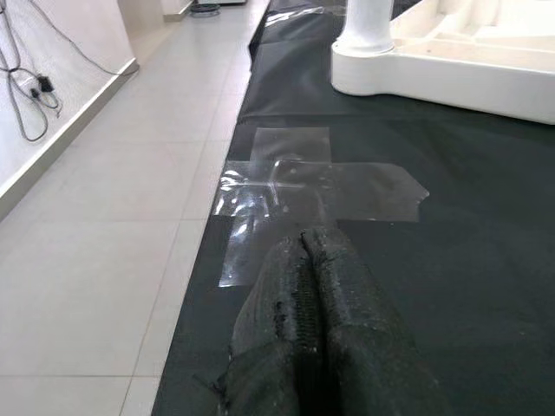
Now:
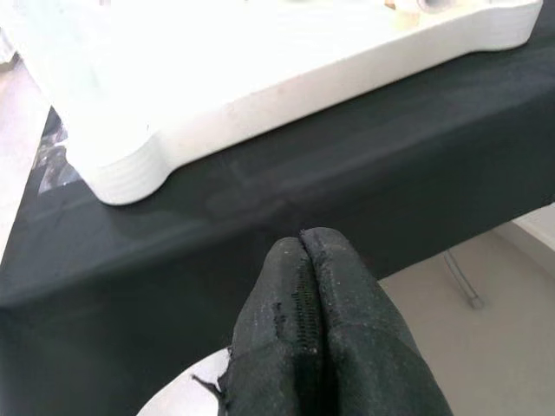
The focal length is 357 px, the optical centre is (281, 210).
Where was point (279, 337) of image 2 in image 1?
on the gripper
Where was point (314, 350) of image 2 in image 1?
on the gripper
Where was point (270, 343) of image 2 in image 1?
on the gripper
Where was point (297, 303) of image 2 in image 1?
on the gripper
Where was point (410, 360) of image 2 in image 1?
on the gripper
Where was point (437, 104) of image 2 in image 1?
out of view
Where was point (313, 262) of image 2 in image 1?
on the gripper
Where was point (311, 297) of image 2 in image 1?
on the gripper
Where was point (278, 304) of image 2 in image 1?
on the gripper
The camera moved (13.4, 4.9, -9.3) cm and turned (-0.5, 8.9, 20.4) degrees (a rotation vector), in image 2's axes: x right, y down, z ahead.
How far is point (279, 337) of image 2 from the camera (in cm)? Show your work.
Same point in image 1: it moves with the camera, so can't triangulate
Depth by eye ≈ 6.0 cm
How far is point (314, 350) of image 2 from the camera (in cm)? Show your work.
Same point in image 1: it moves with the camera, so can't triangulate
Depth by eye ≈ 6.0 cm
